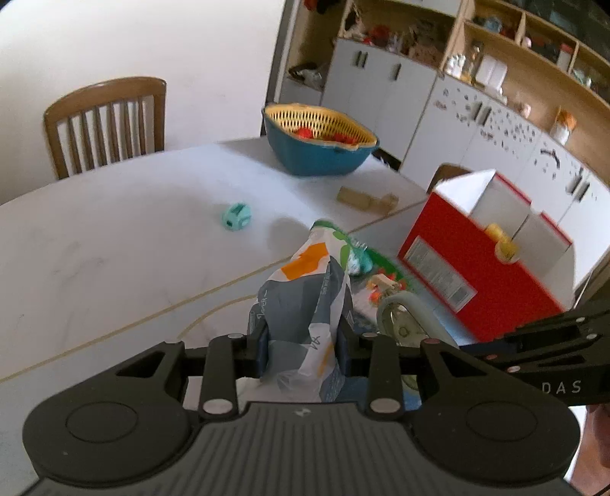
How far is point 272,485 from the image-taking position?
0.125 feet

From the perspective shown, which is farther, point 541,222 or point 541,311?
point 541,222

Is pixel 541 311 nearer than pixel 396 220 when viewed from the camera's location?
Yes

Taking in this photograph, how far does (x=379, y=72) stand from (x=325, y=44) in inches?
36.72

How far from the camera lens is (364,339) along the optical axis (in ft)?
0.343

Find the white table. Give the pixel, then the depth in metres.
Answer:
[114,244], 0.275 metres

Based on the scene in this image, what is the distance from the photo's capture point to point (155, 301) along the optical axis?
24.4 cm

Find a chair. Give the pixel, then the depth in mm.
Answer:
(107, 122), 772 mm

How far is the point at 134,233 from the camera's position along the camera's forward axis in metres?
0.293

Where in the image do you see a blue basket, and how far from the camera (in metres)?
(320,157), 0.399 metres

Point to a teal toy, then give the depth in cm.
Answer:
(236, 218), 32.0 cm

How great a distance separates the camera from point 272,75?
8.675 ft

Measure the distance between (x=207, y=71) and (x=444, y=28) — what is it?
6.415ft

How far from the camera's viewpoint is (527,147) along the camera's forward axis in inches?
50.72

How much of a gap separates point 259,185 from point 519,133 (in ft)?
5.950

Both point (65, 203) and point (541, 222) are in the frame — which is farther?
point (541, 222)

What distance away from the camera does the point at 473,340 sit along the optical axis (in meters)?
0.287

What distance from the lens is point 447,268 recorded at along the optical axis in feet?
0.987

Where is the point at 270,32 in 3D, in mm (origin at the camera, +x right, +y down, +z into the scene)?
(-140, -969, 965)

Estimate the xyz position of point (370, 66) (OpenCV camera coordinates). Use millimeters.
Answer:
(550, -1526, 1904)

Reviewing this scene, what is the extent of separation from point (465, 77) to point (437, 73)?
268 millimetres
